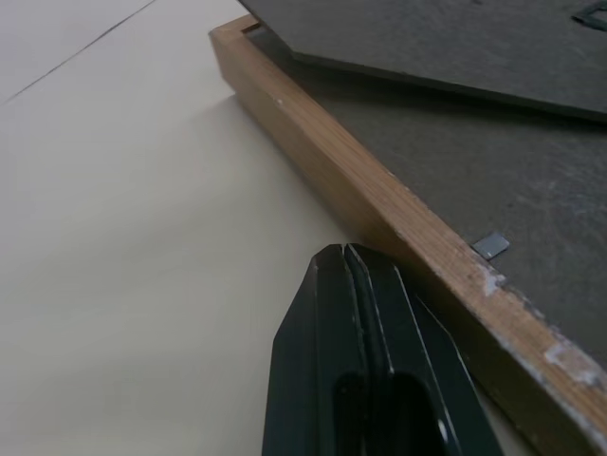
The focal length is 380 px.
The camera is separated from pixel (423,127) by 10 cm.
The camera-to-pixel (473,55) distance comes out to 10 cm.
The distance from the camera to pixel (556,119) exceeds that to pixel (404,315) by 4 cm.
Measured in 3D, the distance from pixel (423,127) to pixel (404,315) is 6 cm.
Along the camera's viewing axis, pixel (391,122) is 10 cm out.
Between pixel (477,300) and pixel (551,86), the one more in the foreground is pixel (477,300).
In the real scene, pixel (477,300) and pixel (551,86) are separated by 7 cm, point to point.
